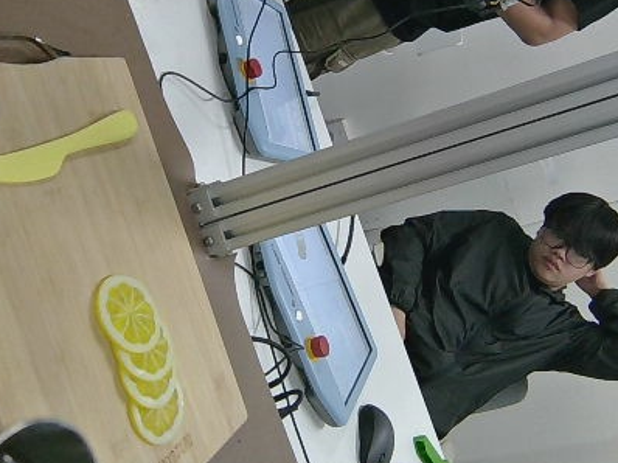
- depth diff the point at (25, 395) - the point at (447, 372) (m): -1.26
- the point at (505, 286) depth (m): 1.82
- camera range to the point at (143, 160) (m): 0.59
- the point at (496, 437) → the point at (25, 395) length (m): 2.54
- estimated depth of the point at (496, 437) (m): 2.73
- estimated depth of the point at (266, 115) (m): 1.06
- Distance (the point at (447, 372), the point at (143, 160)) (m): 1.25
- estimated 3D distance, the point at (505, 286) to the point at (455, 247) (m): 0.16
